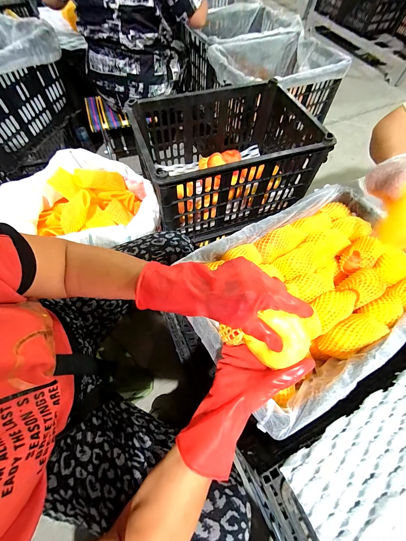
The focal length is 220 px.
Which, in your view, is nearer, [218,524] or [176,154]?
[218,524]

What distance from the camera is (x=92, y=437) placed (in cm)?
34.8

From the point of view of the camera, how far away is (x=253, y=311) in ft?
0.816

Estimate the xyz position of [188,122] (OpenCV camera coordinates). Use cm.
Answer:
(-5.0, -49.8, 75.1)

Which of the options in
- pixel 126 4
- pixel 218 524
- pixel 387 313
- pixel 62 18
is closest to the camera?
pixel 218 524

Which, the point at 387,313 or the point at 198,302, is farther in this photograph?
the point at 387,313

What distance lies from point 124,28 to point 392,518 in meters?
1.423

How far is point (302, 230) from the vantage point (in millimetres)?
535

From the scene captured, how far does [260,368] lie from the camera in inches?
11.87

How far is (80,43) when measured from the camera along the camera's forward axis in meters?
1.041

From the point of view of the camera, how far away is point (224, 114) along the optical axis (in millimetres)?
783

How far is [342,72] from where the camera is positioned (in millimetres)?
929

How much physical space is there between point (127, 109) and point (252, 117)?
49.4 centimetres

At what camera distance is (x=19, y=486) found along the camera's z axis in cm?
20.4

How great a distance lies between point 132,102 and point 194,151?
0.912 ft

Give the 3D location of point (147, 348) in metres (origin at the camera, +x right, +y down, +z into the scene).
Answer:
(-0.214, 0.304, 0.870)

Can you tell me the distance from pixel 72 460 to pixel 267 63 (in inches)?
61.34

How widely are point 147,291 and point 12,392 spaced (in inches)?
6.82

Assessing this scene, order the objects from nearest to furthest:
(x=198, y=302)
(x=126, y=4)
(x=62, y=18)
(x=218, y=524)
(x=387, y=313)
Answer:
(x=198, y=302) < (x=218, y=524) < (x=387, y=313) < (x=126, y=4) < (x=62, y=18)

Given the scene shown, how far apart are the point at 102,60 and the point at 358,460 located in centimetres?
140.8

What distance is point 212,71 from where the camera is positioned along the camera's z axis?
1.055 m

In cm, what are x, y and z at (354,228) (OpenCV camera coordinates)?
(35.4, -9.8, 52.2)

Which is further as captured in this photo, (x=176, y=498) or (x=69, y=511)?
(x=69, y=511)
